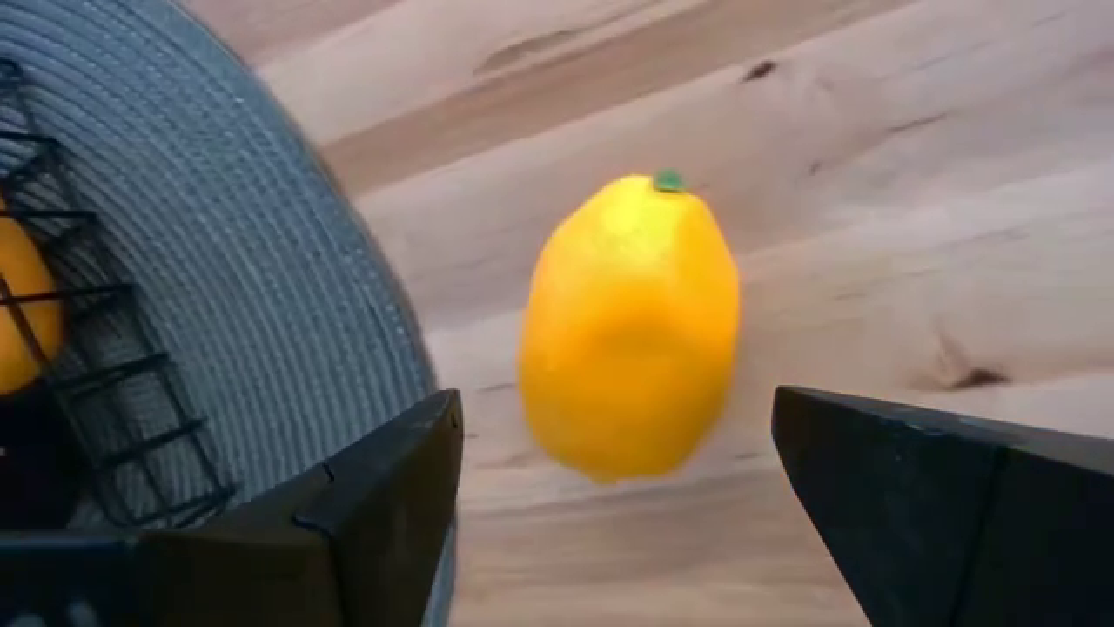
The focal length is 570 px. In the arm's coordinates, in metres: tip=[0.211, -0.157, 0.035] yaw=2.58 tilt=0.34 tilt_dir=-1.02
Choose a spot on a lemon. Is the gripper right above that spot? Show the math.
Lemon: at (630, 323)
Spot straight below the gripper: (624, 409)
Error right in the picture ≈ 0.001 m
Error up in the picture ≈ 0.017 m
Picture right, in the arm's axes = (cos(yaw), sin(yaw)) = (cos(2.58), sin(2.58)) = (-0.846, 0.533)
Picture up, in the arm's axes = (-sin(yaw), cos(yaw)) = (-0.533, -0.846)
Move = error right × picture right + error up × picture up = 0.001 × (-0.846, 0.533) + 0.017 × (-0.533, -0.846) = (-0.010, -0.014) m
New position = tip + move = (0.211, -0.157) + (-0.010, -0.014) = (0.201, -0.171) m
Length of the move = √((-0.010)² + (-0.014)²) = 0.017 m
Lined up (within 0.02 m)? 0.017 < 0.02, so yes
